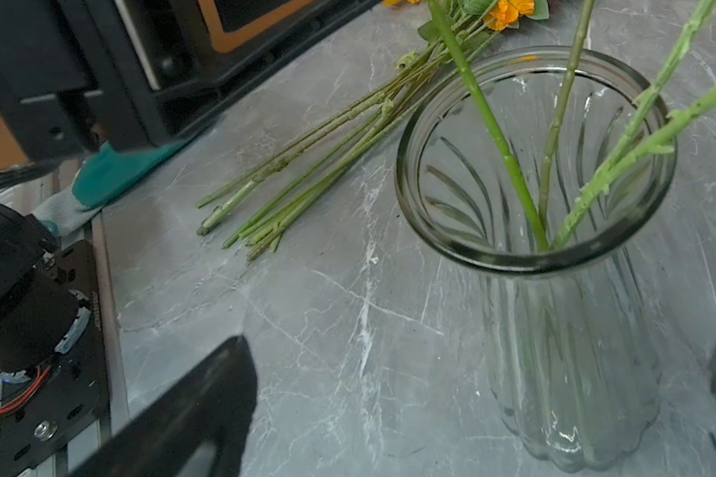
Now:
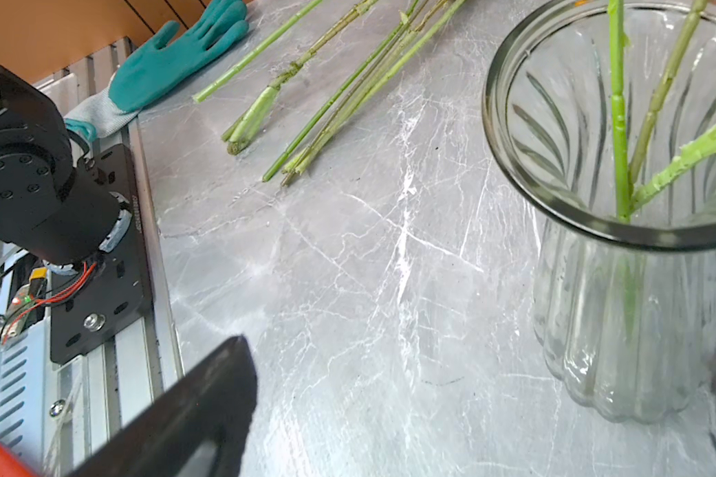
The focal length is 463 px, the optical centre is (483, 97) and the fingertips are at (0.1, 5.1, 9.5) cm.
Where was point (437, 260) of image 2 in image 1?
[398, 327]
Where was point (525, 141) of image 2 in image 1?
[437, 195]
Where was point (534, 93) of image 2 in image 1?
[448, 154]
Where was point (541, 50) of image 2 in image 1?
[452, 115]
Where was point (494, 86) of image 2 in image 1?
[406, 151]
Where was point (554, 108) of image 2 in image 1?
[468, 165]
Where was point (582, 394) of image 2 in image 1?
[537, 448]
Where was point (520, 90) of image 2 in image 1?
[434, 152]
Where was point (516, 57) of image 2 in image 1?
[427, 124]
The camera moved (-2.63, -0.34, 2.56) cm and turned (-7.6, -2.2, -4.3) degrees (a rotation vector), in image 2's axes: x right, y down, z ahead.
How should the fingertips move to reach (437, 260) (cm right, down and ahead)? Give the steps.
Same point in image 1: (398, 327)
Lens distortion: small
With the camera's turn undone = (398, 327) rotated by (7.6, 2.2, 4.3) degrees = (407, 248)
Shift in x = 407 − 437 = -30 px
Pixels from centre = 407 − 483 = -76 px
Depth = (focal length × move right − pixels from centre × move ahead) / shift = (463 × (-2.63) − (-76) × 2.56) / (-30) = (-1217.69 − (-194.56)) / (-30) = -1023.13 / (-30) = 34.1 cm
Right of the camera ≈ -3.4 cm
Down from the camera ≈ 11.2 cm
From the fingertips = (right, down, depth) − fingertips = (-3.4, 11.2, 34.1) − (0.1, 5.1, 9.5) = (-3.5, 6.1, 24.6) cm
Between the fingers? no
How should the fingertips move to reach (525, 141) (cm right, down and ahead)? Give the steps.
Same point in image 1: (437, 195)
Lens distortion: small
With the camera's turn undone = (437, 195) rotated by (7.6, 2.2, 4.3) degrees = (451, 129)
Shift in x = 451 − 525 = -74 px
Pixels from centre = 451 − 483 = -32 px
Depth = (focal length × move right − pixels from centre × move ahead) / shift = (463 × (-2.63) − (-32) × 2.56) / (-74) = (-1217.69 − (-81.92)) / (-74) = -1135.77 / (-74) = 15.3 cm
Right of the camera = (x − centre x) × depth / focal length = (525 − 483) × 15.3 / 463 = 1.4 cm
Down from the camera = (y − centre y) × depth / focal length = (141 − 97) × 15.3 / 463 = 1.5 cm
From the fingertips = (right, down, depth) − fingertips = (1.4, 1.5, 15.3) − (0.1, 5.1, 9.5) = (1.3, -3.6, 5.8) cm
Between the fingers? no
